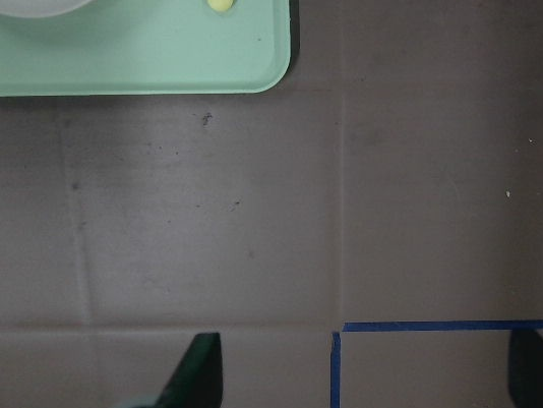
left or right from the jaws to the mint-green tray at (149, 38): left
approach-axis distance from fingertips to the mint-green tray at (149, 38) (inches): 10.1
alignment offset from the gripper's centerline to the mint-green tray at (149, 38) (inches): left by 6.5, up by 5.8
